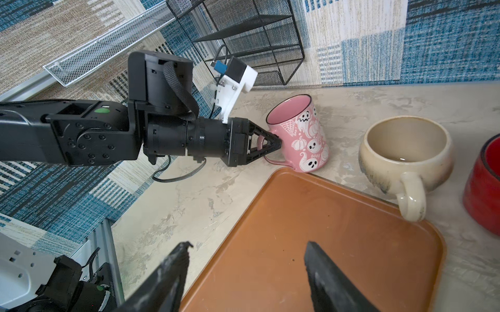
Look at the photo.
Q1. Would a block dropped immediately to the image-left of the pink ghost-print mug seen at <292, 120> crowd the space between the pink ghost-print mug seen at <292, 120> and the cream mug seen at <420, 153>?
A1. no

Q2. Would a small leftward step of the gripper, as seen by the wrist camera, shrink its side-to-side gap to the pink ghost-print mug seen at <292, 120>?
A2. no

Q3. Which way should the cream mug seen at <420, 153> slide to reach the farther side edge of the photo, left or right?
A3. left

